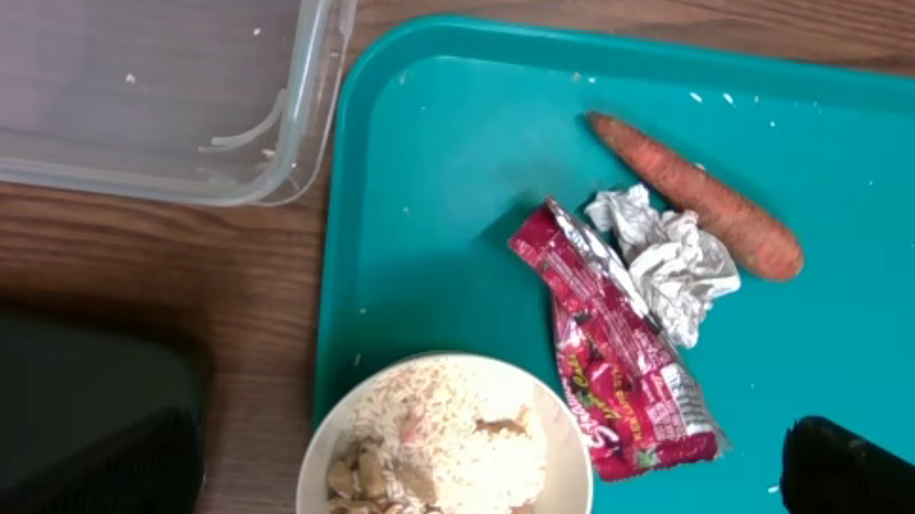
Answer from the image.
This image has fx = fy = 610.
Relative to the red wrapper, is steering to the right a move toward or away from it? Toward
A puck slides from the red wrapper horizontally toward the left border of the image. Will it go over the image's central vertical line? Yes
